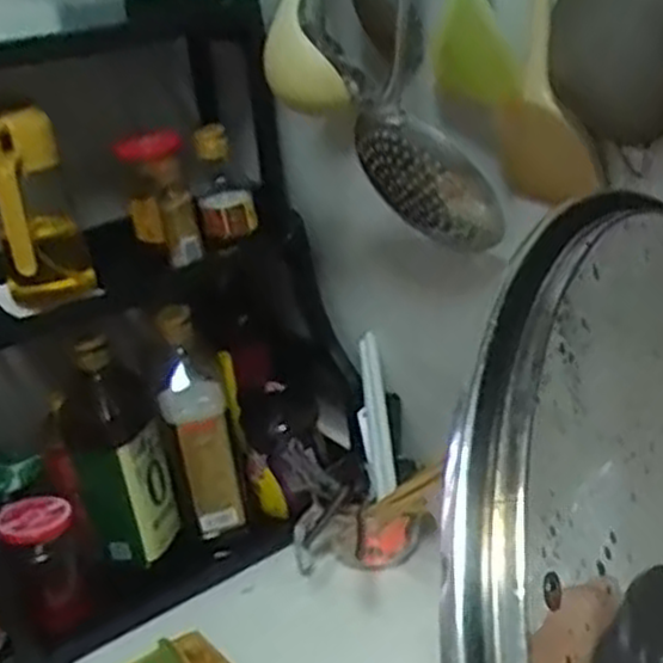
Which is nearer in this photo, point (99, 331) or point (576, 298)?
point (576, 298)

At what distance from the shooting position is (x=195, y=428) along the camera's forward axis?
3.102 ft

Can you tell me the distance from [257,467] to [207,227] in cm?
26.3

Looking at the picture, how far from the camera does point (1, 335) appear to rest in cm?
83.7

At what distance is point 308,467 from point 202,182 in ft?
0.99

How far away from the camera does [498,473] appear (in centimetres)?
21.5

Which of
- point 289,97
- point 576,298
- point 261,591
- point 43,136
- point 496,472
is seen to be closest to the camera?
point 496,472

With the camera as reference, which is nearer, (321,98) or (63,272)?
(321,98)

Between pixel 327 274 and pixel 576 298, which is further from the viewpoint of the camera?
pixel 327 274

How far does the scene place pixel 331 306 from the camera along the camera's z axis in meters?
1.00

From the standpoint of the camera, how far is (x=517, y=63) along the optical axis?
705 mm

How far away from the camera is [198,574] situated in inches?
37.73

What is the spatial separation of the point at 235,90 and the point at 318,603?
53.7cm

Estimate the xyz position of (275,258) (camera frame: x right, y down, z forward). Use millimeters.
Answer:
(-56, -74, 1002)

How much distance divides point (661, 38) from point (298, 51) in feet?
0.87

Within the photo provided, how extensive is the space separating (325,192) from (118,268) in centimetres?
21.9

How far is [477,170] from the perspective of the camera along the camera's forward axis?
76.7cm

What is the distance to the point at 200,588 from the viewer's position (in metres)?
0.95

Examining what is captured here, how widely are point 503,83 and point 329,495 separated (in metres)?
0.46

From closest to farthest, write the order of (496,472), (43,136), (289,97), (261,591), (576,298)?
(496,472) < (576,298) < (289,97) < (43,136) < (261,591)

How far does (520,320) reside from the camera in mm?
248

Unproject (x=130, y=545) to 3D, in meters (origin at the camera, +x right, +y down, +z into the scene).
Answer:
(-0.195, 0.210, 0.938)

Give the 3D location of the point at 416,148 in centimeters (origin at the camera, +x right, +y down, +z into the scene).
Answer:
(6.7, -14.1, 74.8)
